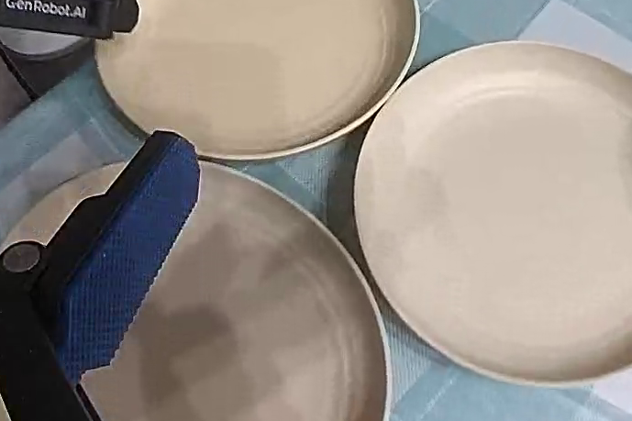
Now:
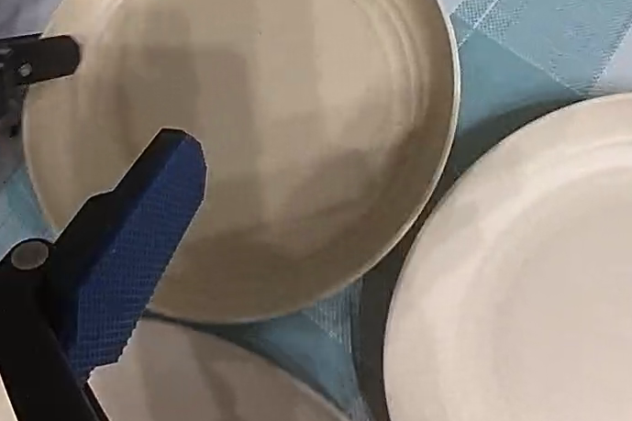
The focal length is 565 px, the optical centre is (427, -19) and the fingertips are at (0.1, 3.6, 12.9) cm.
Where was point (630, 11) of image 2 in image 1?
[535, 10]
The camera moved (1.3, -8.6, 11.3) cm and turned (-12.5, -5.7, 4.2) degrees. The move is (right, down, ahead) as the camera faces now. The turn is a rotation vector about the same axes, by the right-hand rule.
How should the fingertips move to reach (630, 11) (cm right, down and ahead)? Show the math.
Match in image 1: (535, 10)
Lens distortion: small
Corrected for the turn = (535, 10) rotated by (12.5, 5.7, -4.2) degrees = (594, -126)
Disparity in y = -126 - 11 = -137 px
Pixels from centre = -126 - (-19) = -107 px
Depth = (focal length * move down - pixels from centre * move ahead) / disparity = (565 * (-8.6) - (-107) * 11.3) / (-137) = (-4859 - (-1209.1)) / (-137) = -3649.9 / (-137) = 26.6 cm
Right of the camera ~ 10.0 cm
Down from the camera ~ 1.5 cm
From the fingertips = (right, down, depth) - fingertips = (10.0, 1.5, 26.6) - (0.1, 3.6, 12.9) = (9.9, -2.1, 13.7) cm
Is that point where the fingertips would close? no
